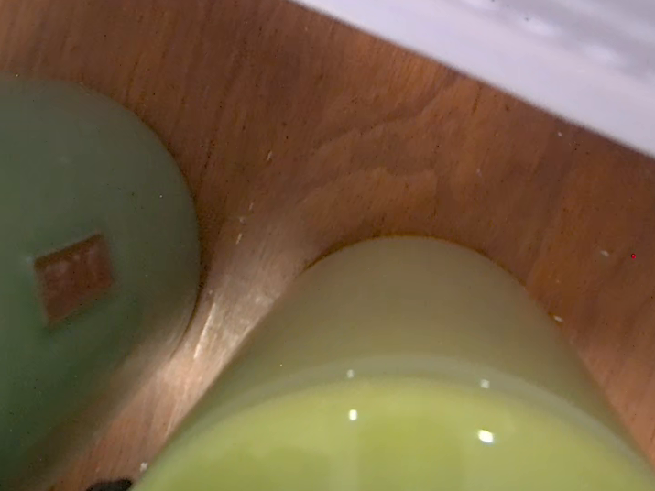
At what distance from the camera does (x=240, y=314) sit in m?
0.16

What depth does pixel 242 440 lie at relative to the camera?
0.07 metres

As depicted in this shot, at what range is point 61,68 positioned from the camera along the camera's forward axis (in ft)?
0.51

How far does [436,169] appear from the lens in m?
0.14

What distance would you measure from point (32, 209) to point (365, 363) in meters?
0.06

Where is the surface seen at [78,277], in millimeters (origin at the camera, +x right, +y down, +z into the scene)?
(-37, 4, 100)

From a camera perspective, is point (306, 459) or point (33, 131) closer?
point (306, 459)

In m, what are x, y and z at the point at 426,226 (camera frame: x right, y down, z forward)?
(0.024, -0.005, 0.146)

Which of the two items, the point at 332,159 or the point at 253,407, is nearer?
the point at 253,407

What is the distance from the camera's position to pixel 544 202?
140mm

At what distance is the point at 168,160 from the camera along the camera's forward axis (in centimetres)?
14.6

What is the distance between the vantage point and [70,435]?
0.10m

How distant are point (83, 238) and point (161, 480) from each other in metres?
0.05

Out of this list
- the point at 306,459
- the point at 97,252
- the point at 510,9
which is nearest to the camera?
the point at 306,459

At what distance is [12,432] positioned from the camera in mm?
86

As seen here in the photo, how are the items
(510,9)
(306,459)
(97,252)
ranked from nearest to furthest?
(306,459) < (97,252) < (510,9)

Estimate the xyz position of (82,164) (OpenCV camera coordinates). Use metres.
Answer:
(-0.042, -0.014, 0.114)

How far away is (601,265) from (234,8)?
0.10 m

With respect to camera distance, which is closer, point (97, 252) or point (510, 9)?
point (97, 252)

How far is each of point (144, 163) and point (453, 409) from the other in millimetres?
93

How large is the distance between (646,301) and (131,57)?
0.440ft

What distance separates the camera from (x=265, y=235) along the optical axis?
0.503ft

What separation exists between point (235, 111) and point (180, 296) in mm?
42
